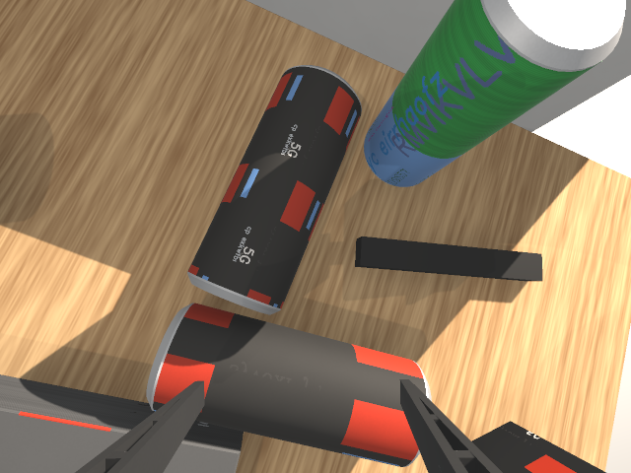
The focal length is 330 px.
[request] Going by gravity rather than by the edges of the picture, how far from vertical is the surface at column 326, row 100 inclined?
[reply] 79°
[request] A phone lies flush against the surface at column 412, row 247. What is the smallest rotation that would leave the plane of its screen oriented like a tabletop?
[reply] 0°
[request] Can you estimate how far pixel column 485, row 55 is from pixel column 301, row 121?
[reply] 0.088 m
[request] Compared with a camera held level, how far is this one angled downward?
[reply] 78°
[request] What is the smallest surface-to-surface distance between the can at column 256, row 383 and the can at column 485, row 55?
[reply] 0.106 m
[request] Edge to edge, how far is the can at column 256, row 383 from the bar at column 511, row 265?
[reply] 0.047 m
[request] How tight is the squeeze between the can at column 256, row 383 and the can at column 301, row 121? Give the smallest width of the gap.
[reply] 0.004 m
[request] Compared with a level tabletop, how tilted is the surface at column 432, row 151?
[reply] 90°
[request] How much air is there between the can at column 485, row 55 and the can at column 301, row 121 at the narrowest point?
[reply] 0.010 m
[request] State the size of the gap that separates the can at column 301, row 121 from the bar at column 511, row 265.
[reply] 0.032 m
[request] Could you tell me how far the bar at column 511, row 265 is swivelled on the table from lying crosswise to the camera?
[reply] 4°
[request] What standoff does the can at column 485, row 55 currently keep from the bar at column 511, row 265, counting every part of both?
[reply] 0.038 m
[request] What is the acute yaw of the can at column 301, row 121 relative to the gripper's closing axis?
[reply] 67°
